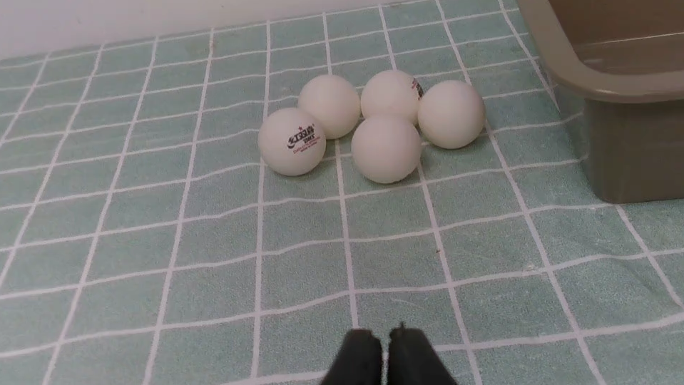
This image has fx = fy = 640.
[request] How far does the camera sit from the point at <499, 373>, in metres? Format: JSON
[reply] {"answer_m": 0.263}
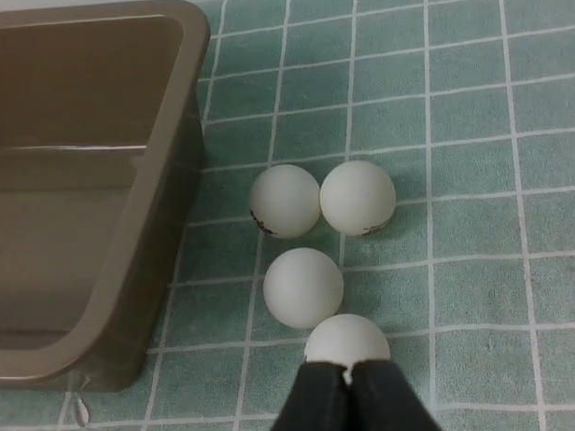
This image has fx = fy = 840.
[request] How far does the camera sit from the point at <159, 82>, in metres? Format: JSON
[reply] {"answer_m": 0.514}
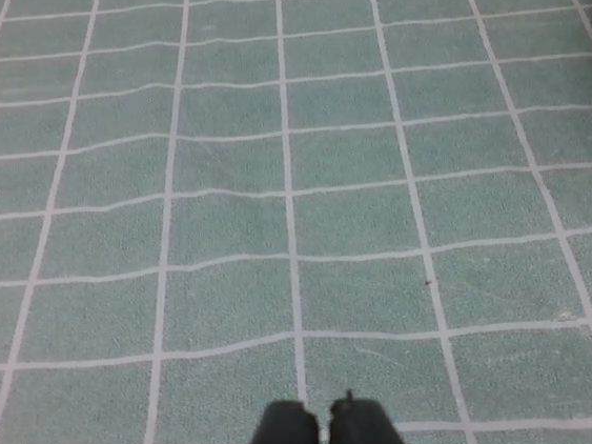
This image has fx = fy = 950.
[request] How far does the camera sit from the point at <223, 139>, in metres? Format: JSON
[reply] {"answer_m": 0.390}
